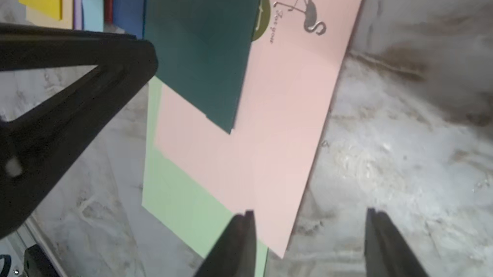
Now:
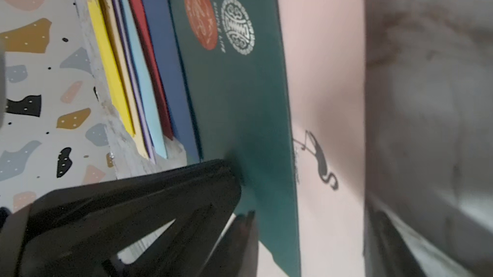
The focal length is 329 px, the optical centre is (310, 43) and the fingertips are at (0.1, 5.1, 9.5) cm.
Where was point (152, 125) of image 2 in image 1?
[89, 7]
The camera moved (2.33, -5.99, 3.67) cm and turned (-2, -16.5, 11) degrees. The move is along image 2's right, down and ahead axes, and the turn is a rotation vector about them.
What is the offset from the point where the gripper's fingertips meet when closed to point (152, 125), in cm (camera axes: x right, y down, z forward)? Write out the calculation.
In image 1: (89, 7)
Lens distortion: small, but non-square pixels can throw off triangulation
Estimated depth ≈ 22.0 cm
Right of the camera ≈ -10.6 cm
Down from the camera ≈ 5.1 cm
From the fingertips = (right, down, depth) − fingertips = (-10.6, 5.1, 22.0) − (0.1, 5.1, 9.5) = (-10.7, 0.0, 12.5) cm
Between the fingers? no
